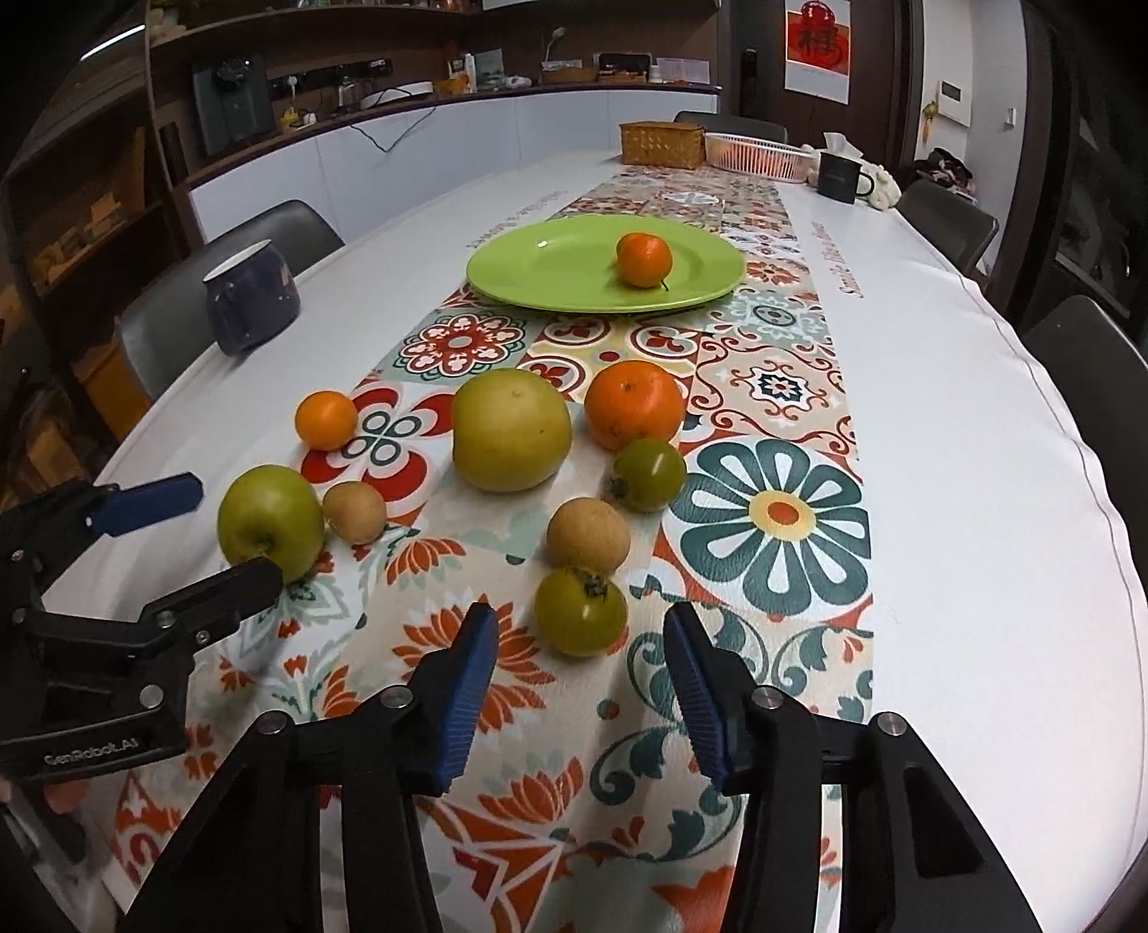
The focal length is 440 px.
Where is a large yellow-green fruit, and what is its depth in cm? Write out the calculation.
Pixel: (511, 431)
Opposite edges: (511, 368), (514, 492)
Span in pixels = sqrt((514 - 511)^2 + (492 - 368)^2) = 124 px
Real span: about 4.7 cm
Distance = focal length * real span / span in pixels = 440 * 4.7 / 124 = 16.7 cm
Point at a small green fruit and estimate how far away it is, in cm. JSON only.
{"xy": [582, 611], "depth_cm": 12.7}
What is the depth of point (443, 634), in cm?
14.7
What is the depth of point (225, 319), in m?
0.26
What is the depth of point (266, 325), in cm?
30.8
